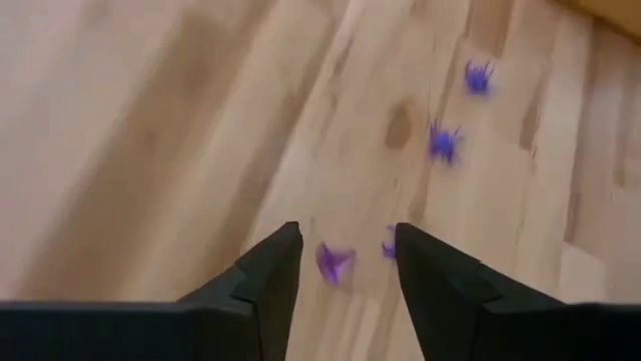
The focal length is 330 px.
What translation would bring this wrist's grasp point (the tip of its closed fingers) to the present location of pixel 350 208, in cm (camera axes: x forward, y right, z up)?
(8.9, 0.7, 0.4)

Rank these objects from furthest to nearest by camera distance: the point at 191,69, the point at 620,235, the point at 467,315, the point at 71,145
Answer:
the point at 620,235 > the point at 191,69 > the point at 71,145 > the point at 467,315

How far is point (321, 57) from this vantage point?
0.214 m

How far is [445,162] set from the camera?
22.7cm

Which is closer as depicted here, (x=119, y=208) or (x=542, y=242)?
(x=119, y=208)

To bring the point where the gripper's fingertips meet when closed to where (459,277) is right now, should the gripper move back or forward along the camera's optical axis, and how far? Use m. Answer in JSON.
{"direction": "back", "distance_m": 0.042}

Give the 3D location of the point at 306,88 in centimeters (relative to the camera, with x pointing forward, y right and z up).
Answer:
(20.6, -1.0, 6.0)

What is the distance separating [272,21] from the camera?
0.685 ft

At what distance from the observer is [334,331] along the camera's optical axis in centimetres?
18.1

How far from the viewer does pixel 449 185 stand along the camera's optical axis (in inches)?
8.85

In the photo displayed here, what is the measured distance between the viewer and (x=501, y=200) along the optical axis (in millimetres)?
236

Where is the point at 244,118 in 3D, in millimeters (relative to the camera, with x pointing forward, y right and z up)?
(190, -46, 38)

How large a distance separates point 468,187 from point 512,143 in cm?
5.9

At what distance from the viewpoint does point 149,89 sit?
0.177 meters

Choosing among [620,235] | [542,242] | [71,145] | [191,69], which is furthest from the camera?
[620,235]

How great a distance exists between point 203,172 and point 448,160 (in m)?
0.162

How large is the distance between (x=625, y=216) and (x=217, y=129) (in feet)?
1.104

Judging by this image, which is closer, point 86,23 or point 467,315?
point 467,315

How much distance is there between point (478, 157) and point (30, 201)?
268mm

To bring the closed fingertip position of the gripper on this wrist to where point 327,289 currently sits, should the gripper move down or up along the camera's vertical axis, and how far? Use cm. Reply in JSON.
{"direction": "down", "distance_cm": 4.1}

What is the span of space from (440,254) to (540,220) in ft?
0.704

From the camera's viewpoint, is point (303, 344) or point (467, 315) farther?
point (303, 344)

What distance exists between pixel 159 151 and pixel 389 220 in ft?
0.456

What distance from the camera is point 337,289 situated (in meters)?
0.187

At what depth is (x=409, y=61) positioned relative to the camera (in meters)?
0.236

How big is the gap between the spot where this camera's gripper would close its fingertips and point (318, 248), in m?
0.082

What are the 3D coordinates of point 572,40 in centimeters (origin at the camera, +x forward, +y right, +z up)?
(30.0, 23.4, 13.3)
